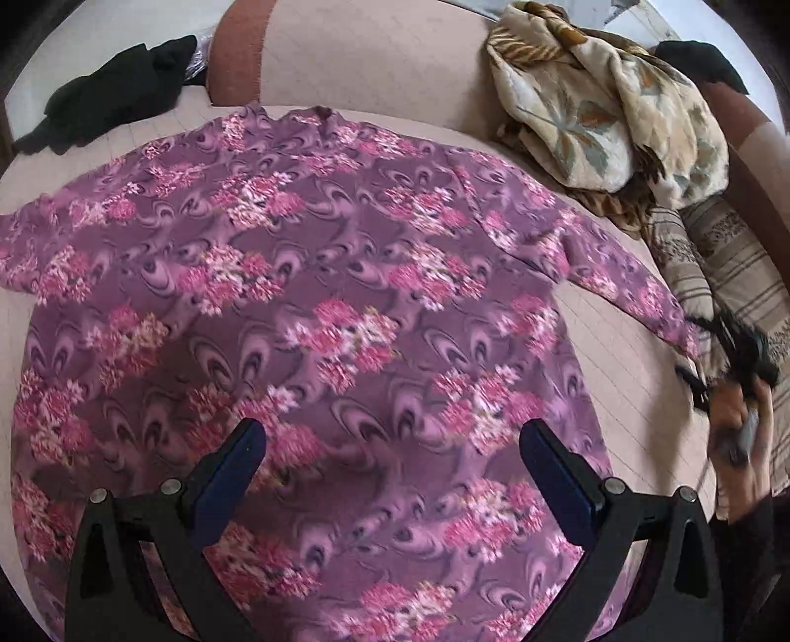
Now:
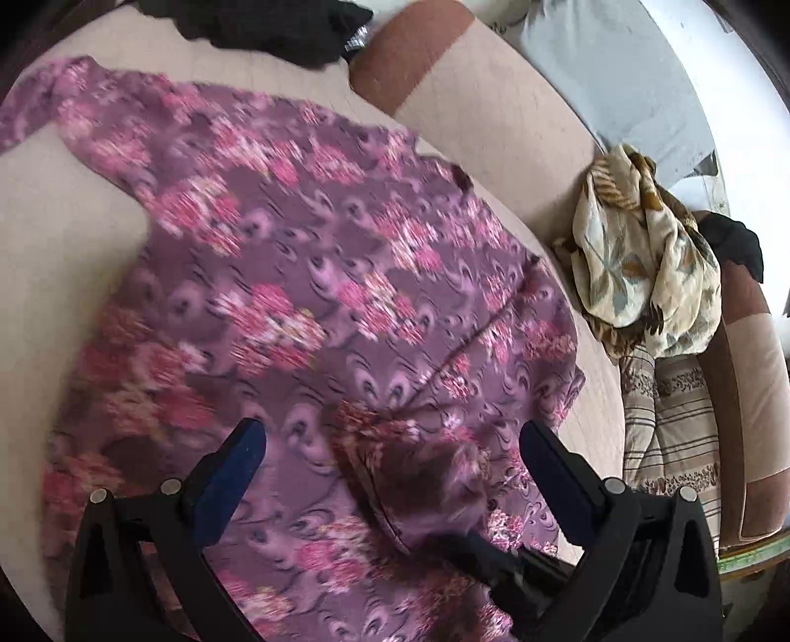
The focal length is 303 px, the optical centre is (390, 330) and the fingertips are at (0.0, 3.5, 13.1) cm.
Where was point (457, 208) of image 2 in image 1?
[324, 142]
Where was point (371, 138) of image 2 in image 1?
[206, 134]
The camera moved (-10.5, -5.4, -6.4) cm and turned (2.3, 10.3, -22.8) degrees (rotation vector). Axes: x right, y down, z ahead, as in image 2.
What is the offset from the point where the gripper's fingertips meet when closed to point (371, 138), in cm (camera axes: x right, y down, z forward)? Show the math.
In image 1: (206, 134)
Lens distortion: too large to triangulate
Depth ≈ 25.1 cm
Right of the camera ≈ -1.9 cm
Down from the camera ≈ -18.7 cm
Offset = (right, down, depth) − fingertips = (-1.9, -18.7, 25.1) − (0.0, 3.5, 13.1) = (-1.9, -22.2, 12.0) cm
Is that point where the fingertips would close? no
